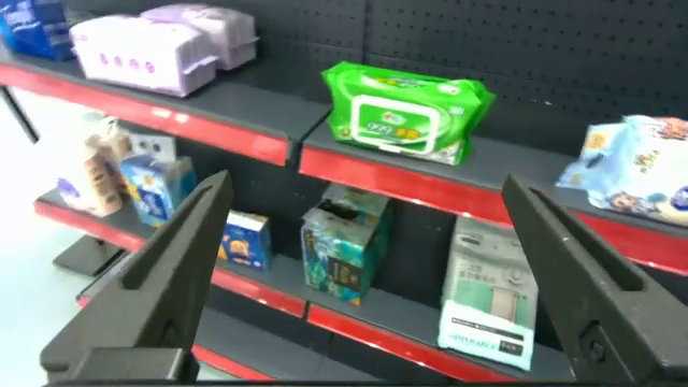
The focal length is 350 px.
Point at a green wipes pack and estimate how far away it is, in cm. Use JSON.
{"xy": [404, 113], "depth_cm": 44.8}
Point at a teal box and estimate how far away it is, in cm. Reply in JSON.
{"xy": [161, 182], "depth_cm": 75.2}
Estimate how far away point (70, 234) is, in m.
1.412
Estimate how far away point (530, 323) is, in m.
0.678
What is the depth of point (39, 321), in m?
1.129
